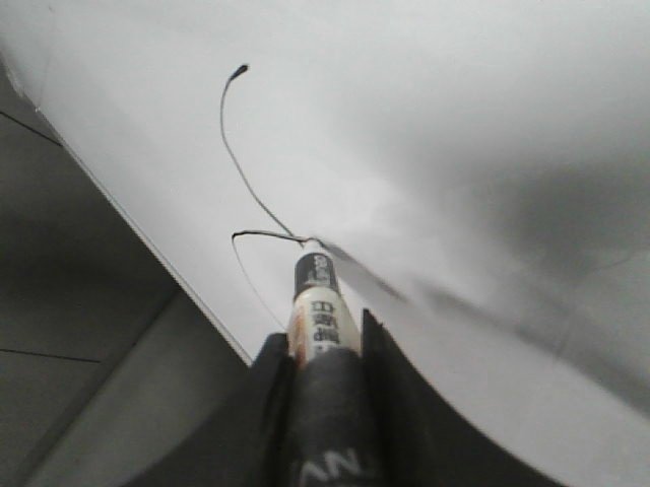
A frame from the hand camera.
Q1. Depth order question: does point (189, 204) come after point (430, 386) going away from the camera? Answer yes or no.
A1. yes

Q2. Depth order question: does point (247, 466) come after point (83, 432) going away from the camera? Answer yes or no.
A2. no

Q3. Depth order question: does point (75, 107) come after point (480, 134) going away from the camera? Answer yes or no.
A3. yes

Q4. Give me the range from the camera to point (425, 264). Measure in millimetres.
A4. roughly 153 mm

Q5. how far is point (75, 107) from point (83, 432) in real life
Measure in millimetres.
A5. roughly 1178 mm

Q6. What's the straight distance from point (247, 466) over to point (480, 134) (millimetres)?
A6. roughly 82 mm

